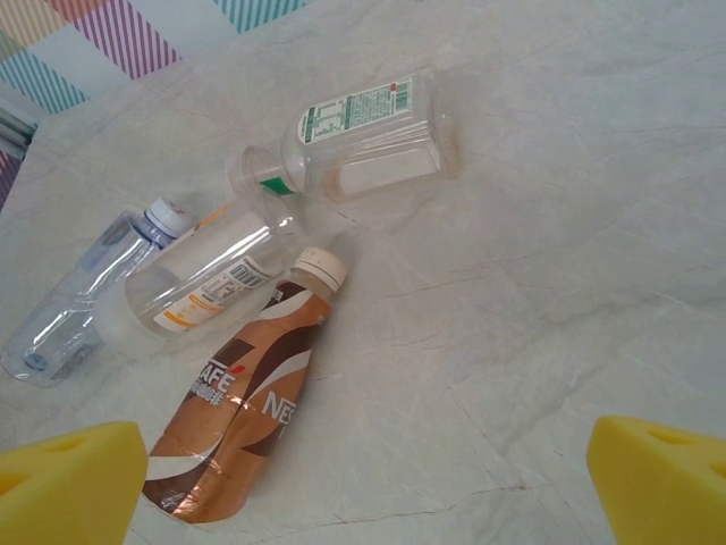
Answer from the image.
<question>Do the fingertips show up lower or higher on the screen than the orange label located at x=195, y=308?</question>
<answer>lower</answer>
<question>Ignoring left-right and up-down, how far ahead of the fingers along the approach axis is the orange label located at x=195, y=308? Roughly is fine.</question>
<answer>19 cm</answer>
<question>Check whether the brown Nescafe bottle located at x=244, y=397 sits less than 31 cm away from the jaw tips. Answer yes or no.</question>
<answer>yes</answer>
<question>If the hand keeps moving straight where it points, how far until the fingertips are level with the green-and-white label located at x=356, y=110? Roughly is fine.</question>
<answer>22 cm</answer>
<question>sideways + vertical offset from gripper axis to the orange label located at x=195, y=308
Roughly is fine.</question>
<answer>11 cm to the left and 8 cm down</answer>
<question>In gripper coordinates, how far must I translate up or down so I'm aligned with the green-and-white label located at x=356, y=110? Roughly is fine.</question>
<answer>4 cm up</answer>
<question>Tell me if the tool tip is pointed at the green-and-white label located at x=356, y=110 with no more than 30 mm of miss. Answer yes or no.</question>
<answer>no</answer>
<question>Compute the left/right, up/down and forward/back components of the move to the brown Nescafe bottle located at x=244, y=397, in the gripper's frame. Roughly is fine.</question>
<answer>6 cm to the left, 9 cm down and 12 cm forward</answer>
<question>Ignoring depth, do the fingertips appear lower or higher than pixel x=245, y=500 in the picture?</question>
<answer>higher</answer>
